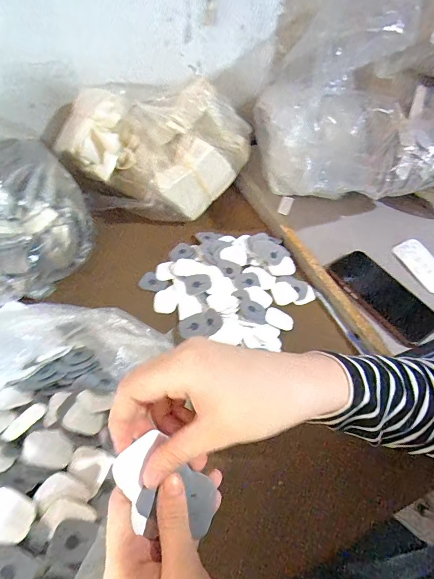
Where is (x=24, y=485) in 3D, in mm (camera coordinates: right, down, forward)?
(-158, 161, 284)

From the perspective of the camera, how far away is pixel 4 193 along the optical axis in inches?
15.63

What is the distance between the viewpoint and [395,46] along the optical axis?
0.506 m

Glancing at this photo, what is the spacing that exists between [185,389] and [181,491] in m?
0.072

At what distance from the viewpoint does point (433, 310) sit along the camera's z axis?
502mm

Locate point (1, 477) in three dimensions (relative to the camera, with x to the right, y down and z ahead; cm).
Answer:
(-17.9, 15.6, 28.8)

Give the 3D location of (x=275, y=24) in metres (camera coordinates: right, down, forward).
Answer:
(0.108, -0.489, 0.641)

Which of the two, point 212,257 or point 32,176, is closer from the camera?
point 32,176

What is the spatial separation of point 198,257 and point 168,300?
95mm

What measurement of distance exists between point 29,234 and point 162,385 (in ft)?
1.020

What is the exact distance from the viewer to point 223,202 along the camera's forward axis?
2.113ft

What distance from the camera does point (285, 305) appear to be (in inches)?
19.90

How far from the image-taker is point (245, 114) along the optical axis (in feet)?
2.339

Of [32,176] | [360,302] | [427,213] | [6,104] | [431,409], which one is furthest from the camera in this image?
[427,213]

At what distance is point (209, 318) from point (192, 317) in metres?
0.024

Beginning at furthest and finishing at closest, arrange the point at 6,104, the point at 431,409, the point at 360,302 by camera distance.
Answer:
1. the point at 6,104
2. the point at 360,302
3. the point at 431,409

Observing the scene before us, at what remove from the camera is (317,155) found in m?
0.537

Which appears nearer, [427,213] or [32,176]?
[32,176]

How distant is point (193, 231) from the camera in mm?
603

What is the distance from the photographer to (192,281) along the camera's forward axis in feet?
1.678

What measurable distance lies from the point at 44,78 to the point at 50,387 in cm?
49.7

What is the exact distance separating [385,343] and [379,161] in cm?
25.4

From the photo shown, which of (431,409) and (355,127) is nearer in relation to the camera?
(431,409)
